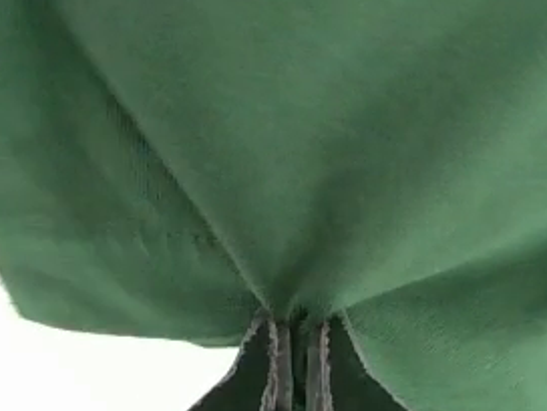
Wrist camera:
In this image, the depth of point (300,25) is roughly 14.4 centimeters.
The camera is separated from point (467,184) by 15.9 centimeters.
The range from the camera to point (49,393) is 18.9 centimeters.
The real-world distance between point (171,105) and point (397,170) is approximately 4.5 centimeters.
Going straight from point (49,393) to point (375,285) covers 8.4 centimeters.
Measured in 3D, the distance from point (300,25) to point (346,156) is 2.7 centimeters.
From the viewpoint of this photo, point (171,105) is 14.8 centimeters away.
